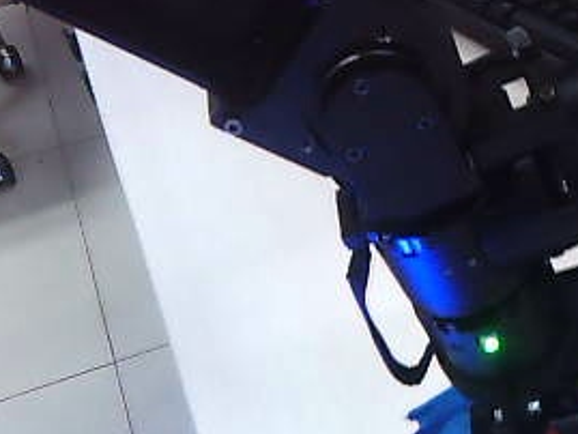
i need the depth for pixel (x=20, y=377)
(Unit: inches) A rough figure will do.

~63 inches.

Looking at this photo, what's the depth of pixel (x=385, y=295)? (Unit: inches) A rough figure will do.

~23 inches.

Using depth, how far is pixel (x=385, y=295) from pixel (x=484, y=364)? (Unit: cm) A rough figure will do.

~22 centimetres.

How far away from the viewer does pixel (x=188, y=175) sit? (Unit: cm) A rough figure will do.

~70 centimetres.

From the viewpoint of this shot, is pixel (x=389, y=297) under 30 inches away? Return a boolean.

True

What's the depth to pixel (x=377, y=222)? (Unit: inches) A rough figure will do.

~13 inches.

